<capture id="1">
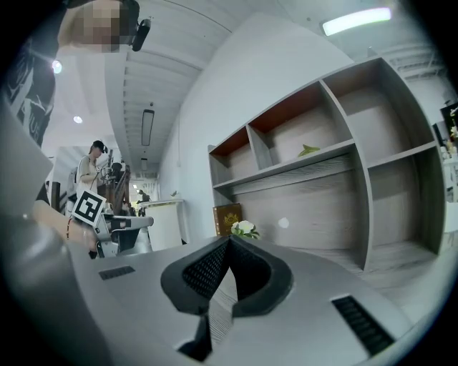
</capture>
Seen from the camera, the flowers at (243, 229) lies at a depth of 41.9 centimeters.
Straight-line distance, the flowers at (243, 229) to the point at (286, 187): 25.1 centimeters.
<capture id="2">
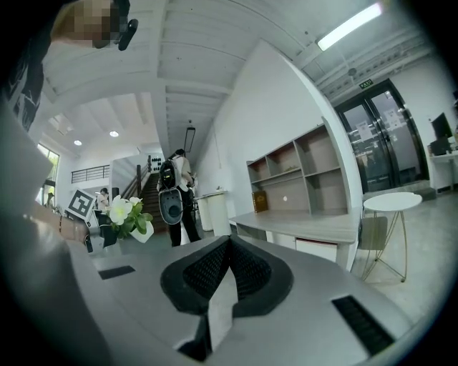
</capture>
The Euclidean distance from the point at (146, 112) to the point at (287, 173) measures 389.1 centimeters.
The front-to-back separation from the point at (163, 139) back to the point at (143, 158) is 200.7 centimeters.
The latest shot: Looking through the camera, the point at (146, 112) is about 239.6 centimeters away.
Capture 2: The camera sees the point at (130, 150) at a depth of 368.2 centimeters.
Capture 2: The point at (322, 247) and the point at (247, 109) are 163.5 centimeters apart.
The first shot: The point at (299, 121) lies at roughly 36.4 centimeters from the camera.
